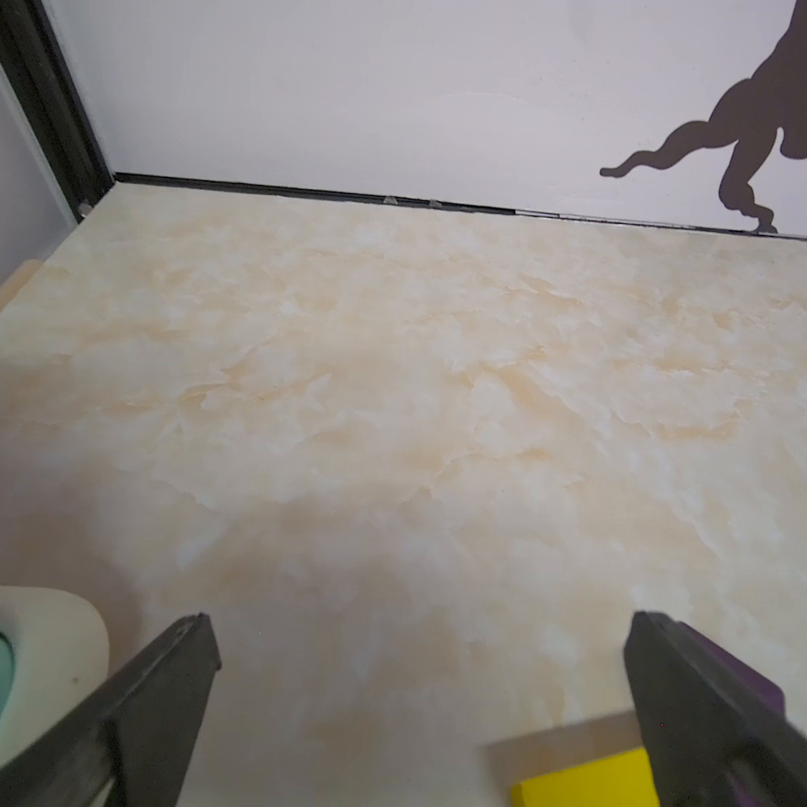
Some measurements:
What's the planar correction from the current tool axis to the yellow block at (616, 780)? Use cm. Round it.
6 centimetres to the right, 8 centimetres down

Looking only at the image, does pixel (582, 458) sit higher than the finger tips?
yes

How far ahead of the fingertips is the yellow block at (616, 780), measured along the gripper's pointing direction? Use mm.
12 millimetres

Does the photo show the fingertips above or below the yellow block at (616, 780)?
above

